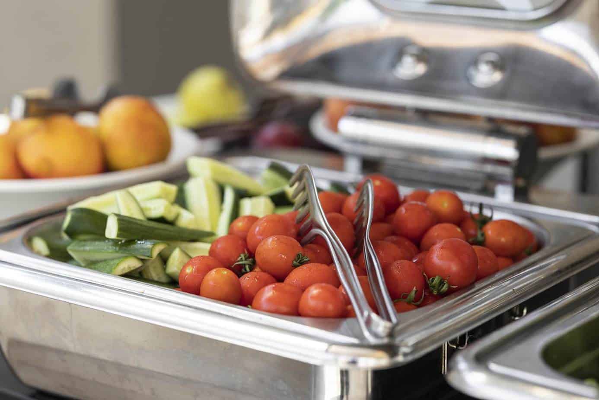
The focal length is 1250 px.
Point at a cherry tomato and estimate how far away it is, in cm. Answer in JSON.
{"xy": [313, 275], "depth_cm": 98.0}
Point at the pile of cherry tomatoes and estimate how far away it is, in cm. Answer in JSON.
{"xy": [397, 237], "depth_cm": 109.3}
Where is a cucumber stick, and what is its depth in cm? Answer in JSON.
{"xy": [148, 230], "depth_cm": 109.6}
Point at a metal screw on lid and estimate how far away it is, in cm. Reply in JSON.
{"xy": [486, 70], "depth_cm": 128.9}
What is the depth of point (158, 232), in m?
1.10
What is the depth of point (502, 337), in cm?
87.9
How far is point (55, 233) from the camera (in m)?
1.19
